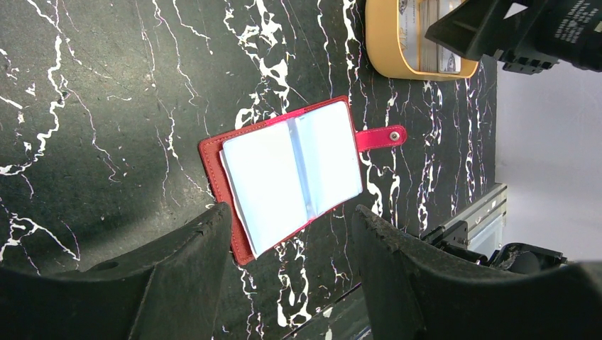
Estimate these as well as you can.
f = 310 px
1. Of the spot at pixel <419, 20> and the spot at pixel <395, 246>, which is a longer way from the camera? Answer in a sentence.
Of the spot at pixel <419, 20> and the spot at pixel <395, 246>, the camera is farther from the spot at pixel <419, 20>.
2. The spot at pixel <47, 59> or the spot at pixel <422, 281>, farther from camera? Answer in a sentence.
Between the spot at pixel <47, 59> and the spot at pixel <422, 281>, the more distant from the lens is the spot at pixel <47, 59>.
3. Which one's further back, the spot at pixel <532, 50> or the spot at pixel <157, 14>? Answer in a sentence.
Comparing the spot at pixel <532, 50> with the spot at pixel <157, 14>, the object at greater depth is the spot at pixel <532, 50>.
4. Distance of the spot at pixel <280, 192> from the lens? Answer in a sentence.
The camera's distance to the spot at pixel <280, 192> comes out to 258 millimetres.
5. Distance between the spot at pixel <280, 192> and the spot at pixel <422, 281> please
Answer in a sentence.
Measured in 3D, the distance from the spot at pixel <280, 192> to the spot at pixel <422, 281> is 194 millimetres.
